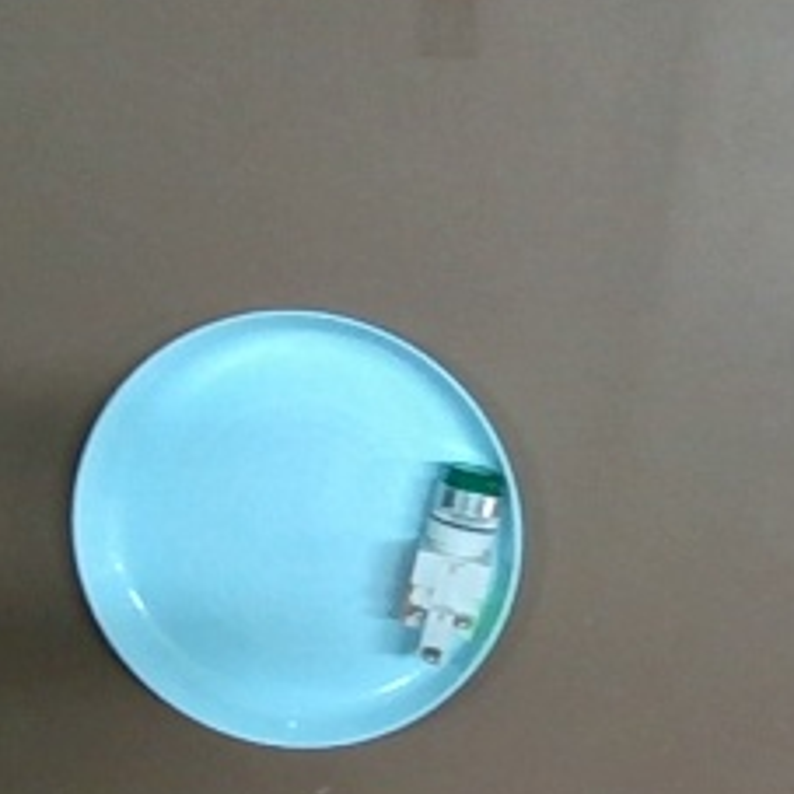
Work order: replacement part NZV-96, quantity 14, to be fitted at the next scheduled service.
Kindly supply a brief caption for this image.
Green-capped component on a blue plate

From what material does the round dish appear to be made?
It appears to be made of smooth, glossy plastic or a glazed ceramic.

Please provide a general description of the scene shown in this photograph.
A round, light blue plate rests on a plain brownish-grey surface. Near the right-hand side of the plate lies a small, mostly white component with a silver band and a green end. The rest of the surface is largely empty.

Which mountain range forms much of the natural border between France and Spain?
The Pyrenees form much of the natural border between France and Spain.

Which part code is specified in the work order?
NZV-96

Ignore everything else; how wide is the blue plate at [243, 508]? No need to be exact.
roughly 0.19 metres

